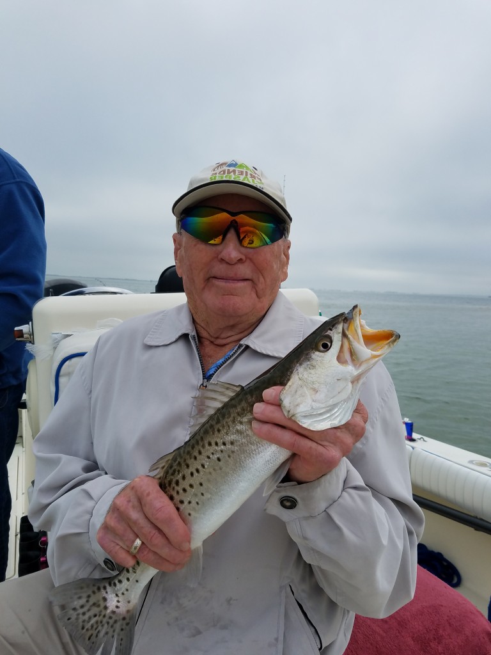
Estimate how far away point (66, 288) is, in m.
1.27
